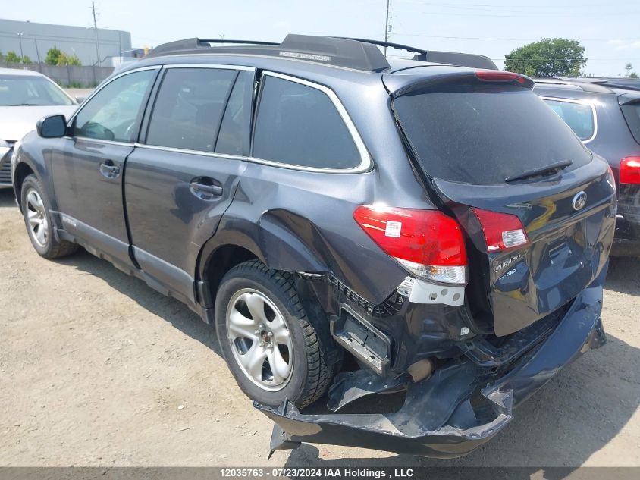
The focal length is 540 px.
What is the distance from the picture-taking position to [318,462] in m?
2.65

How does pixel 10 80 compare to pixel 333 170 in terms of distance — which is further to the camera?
pixel 10 80

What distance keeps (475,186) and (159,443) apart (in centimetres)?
200

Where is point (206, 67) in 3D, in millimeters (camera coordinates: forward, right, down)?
(3233, -681, -1033)

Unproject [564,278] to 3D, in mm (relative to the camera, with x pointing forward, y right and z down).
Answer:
(2515, 1143, 181)

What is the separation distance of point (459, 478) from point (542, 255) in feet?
3.70

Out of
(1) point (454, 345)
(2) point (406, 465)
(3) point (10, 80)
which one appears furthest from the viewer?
(3) point (10, 80)

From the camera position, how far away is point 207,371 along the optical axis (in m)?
3.35

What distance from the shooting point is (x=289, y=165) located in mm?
2609

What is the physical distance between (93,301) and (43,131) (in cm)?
139

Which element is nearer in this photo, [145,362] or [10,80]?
[145,362]

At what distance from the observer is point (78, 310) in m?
4.13

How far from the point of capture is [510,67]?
219ft

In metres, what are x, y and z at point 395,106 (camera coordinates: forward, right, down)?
(2.33, 0.33, -0.58)

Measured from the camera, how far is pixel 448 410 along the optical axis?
221 centimetres

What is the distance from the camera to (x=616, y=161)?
4373 mm

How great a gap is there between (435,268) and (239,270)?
1.15m

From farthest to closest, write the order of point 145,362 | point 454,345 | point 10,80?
point 10,80 → point 145,362 → point 454,345

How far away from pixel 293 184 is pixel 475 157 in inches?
32.5

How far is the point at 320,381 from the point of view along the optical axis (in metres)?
2.58

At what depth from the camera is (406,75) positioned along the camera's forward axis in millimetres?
2463

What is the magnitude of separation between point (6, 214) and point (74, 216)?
2.99 metres
